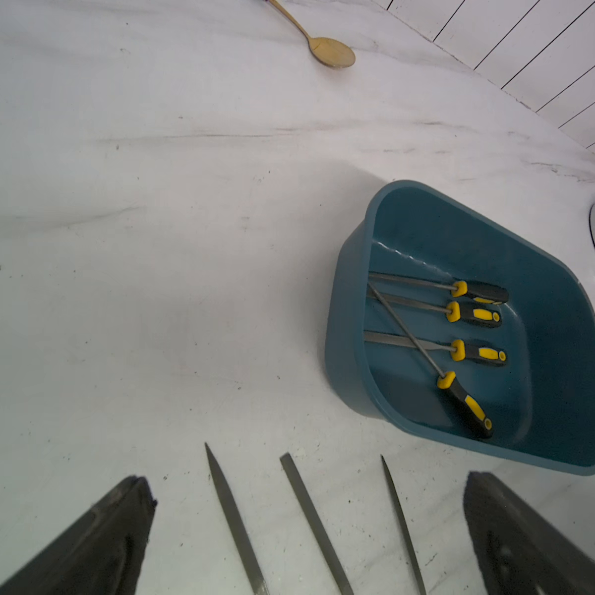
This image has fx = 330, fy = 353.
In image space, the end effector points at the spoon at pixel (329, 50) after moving up.
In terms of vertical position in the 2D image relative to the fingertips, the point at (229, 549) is further down.
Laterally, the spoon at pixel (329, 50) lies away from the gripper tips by 3 cm right.
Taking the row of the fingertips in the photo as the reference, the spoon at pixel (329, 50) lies above it.
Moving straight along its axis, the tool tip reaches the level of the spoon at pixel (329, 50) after 34 cm.
